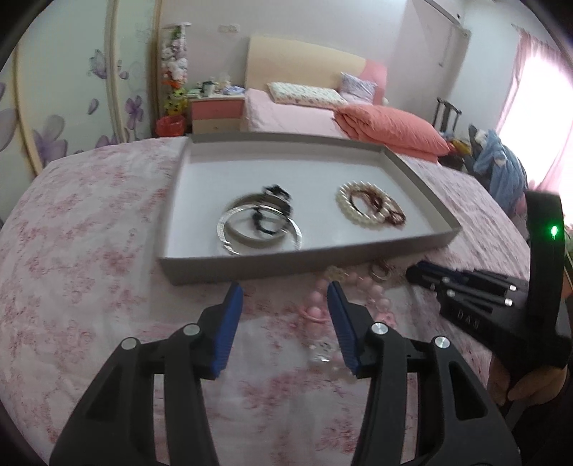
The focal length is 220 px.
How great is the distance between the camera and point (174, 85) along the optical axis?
4.631 feet

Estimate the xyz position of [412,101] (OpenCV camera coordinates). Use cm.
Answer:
(160.9, -166.8, 207.2)

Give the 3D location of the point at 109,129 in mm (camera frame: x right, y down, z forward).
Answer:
(-1094, -644, 919)

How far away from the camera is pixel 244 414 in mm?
100

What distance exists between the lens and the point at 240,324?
0.468 feet

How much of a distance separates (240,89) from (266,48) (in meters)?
0.471

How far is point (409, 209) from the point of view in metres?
0.272

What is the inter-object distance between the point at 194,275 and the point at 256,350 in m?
0.068

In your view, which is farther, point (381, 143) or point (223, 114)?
point (223, 114)

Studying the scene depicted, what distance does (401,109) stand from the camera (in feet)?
7.028

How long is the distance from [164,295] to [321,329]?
0.120m

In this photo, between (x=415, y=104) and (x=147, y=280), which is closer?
(x=147, y=280)

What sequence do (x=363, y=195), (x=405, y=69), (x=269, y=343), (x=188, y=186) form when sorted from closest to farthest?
(x=269, y=343)
(x=188, y=186)
(x=363, y=195)
(x=405, y=69)

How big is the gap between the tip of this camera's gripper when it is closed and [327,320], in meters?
0.046

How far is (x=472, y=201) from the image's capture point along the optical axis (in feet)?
1.194

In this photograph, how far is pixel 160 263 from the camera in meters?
0.131

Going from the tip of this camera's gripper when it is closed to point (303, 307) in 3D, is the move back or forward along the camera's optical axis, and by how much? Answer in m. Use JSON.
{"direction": "forward", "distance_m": 0.026}

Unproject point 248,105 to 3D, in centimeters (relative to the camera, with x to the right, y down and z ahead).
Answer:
(-28.0, -97.5, 145.2)

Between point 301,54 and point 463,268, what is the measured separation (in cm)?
217.4

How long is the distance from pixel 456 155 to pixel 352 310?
255.1 cm

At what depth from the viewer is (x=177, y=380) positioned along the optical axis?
0.163 ft

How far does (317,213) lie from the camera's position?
0.233 metres

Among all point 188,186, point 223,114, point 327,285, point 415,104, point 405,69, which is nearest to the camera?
point 327,285

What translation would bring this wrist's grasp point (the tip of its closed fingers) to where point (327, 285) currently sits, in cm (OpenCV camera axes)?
(3.3, 0.6, 3.8)

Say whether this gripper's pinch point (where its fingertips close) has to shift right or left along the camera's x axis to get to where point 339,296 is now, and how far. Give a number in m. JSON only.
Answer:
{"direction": "right", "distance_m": 0.026}

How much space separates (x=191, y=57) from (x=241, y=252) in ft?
7.151
